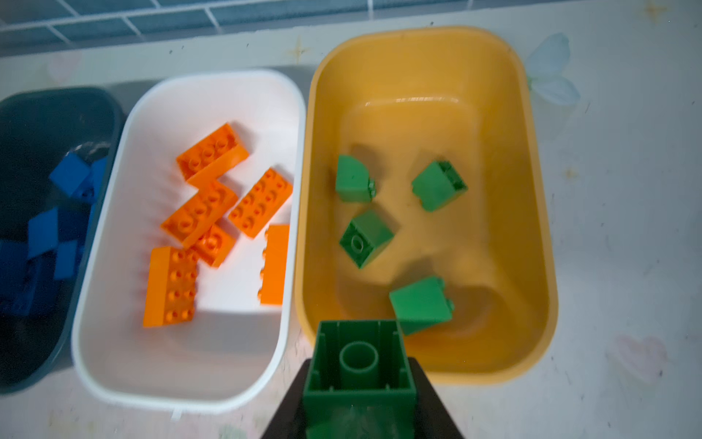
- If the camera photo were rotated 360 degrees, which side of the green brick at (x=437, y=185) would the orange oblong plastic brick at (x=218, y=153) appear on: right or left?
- Left
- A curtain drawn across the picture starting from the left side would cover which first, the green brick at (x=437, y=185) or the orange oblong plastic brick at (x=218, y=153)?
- The orange oblong plastic brick
